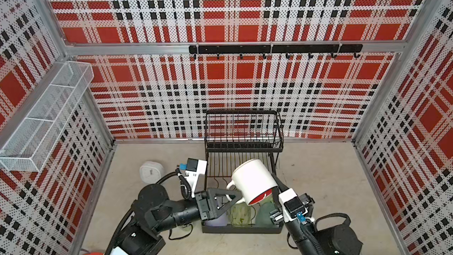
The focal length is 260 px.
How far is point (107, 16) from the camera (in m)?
0.85
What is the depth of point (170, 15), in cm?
84.6
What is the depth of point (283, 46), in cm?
91.1
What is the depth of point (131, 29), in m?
0.88
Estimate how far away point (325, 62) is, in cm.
98.5
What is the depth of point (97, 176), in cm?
116.1
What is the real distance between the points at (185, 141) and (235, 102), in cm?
32.8
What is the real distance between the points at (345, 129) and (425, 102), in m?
0.39
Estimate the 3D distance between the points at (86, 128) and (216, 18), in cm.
67.9
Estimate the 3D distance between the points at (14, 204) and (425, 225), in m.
1.25
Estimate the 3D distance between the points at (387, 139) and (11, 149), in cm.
127.2
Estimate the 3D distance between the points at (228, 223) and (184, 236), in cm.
34.3
